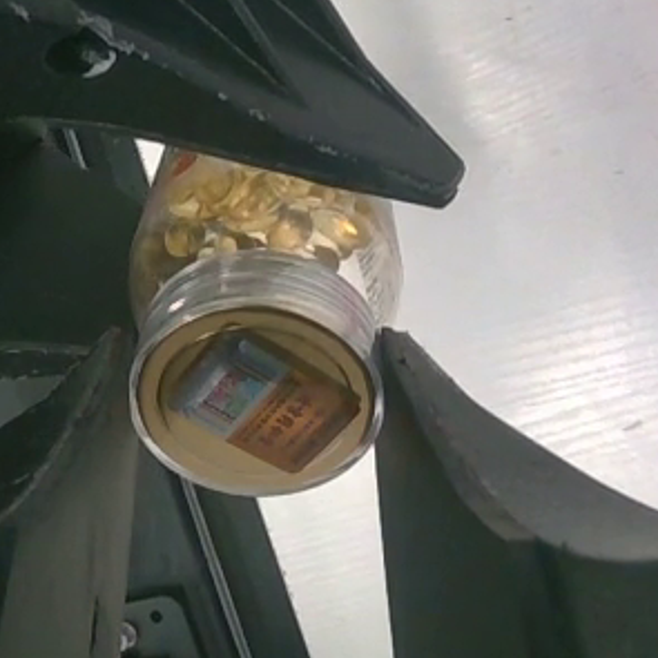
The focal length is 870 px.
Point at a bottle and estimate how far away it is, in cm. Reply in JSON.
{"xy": [264, 273], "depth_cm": 13.1}
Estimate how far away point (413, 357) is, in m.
0.130
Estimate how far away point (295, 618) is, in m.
0.406
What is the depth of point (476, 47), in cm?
35.5
